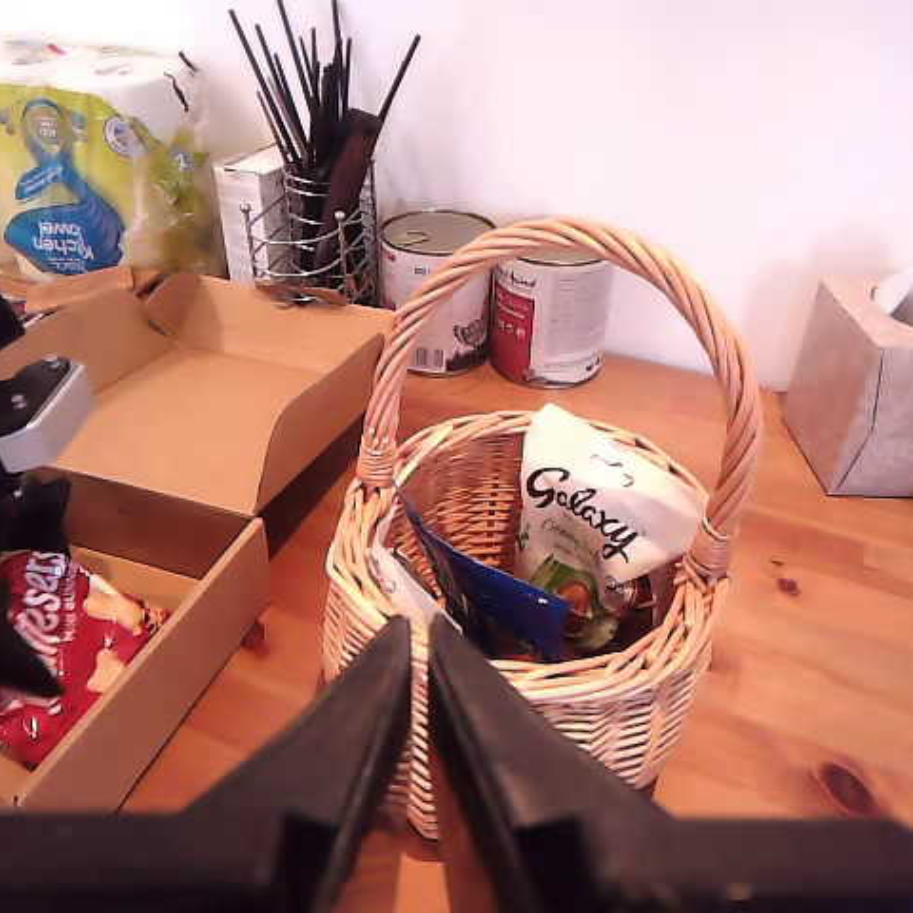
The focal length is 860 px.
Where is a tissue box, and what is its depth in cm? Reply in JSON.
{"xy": [889, 381], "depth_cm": 58.8}
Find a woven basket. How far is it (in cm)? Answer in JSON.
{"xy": [546, 628], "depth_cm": 33.6}
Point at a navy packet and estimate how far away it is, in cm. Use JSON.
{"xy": [480, 590], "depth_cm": 35.7}
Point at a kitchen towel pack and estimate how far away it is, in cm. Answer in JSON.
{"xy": [50, 160], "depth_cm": 82.7}
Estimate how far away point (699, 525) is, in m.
0.41
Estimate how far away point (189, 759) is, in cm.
45.0
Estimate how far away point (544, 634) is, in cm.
34.0
